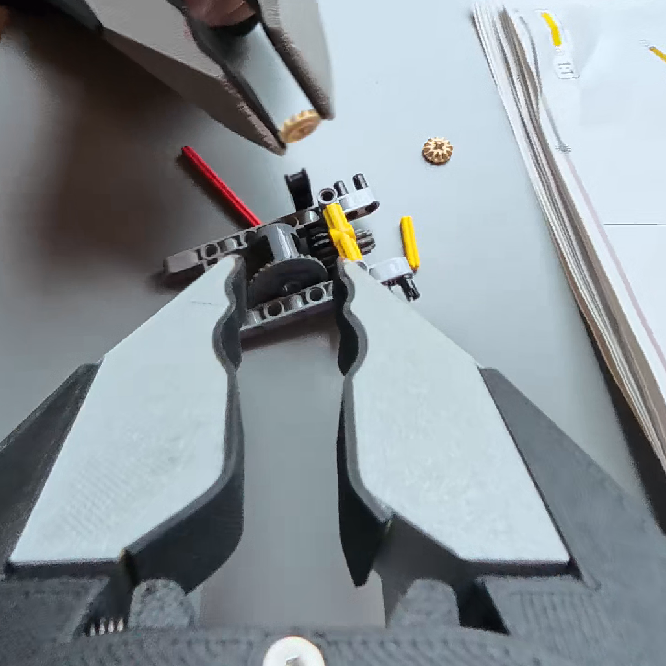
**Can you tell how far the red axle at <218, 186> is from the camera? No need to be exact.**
About 215 millimeters

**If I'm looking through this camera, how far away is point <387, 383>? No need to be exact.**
About 93 millimeters

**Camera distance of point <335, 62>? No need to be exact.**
About 250 millimeters

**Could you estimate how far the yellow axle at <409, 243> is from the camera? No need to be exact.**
About 210 millimeters

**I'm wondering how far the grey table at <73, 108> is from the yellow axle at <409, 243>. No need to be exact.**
About 170 millimeters

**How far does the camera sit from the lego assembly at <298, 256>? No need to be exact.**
About 181 millimeters

